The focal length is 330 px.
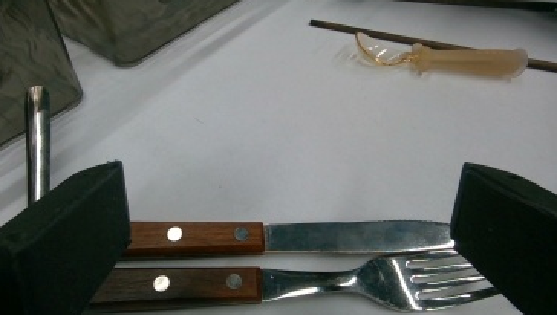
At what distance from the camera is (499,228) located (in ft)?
0.250

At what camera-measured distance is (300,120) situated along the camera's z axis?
0.656 ft

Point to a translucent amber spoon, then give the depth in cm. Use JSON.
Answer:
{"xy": [441, 58], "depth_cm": 24.4}

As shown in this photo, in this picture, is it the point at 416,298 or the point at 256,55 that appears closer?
the point at 416,298

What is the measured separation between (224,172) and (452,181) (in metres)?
0.124

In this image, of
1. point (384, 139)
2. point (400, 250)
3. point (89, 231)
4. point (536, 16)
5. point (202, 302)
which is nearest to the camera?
point (89, 231)

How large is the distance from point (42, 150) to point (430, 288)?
174 mm

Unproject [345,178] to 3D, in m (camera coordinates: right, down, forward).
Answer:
(0.035, 0.011, 0.177)

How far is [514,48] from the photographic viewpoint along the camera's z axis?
11.42 inches

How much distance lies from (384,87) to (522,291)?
0.178 metres

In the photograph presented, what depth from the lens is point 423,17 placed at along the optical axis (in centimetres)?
30.6

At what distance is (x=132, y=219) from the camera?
0.145 m

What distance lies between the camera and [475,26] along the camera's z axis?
307 mm

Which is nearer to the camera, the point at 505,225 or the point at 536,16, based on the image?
the point at 505,225

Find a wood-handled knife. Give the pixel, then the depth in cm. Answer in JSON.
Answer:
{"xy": [280, 237], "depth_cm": 14.4}

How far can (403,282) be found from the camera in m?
0.141

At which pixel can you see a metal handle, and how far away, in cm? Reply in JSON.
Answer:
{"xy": [35, 144], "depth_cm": 13.6}

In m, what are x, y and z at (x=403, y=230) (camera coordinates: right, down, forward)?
(0.057, 0.033, 0.156)

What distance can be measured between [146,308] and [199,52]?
0.553ft

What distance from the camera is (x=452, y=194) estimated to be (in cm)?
18.0
